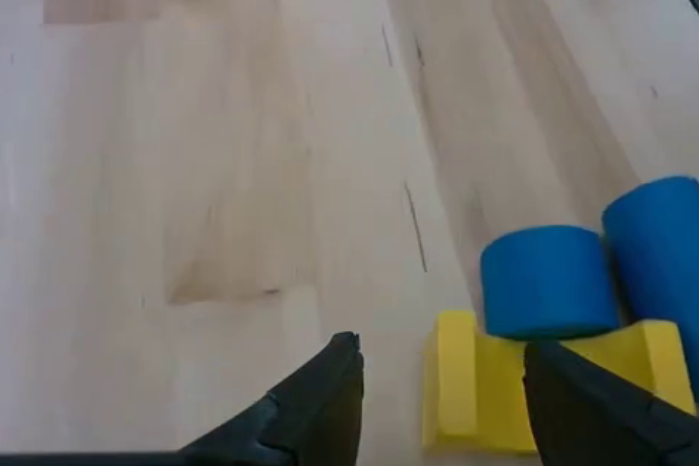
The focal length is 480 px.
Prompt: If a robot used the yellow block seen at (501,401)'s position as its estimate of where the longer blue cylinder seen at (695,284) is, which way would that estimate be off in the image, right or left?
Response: left

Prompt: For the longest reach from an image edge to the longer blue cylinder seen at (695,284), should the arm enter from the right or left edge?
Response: left

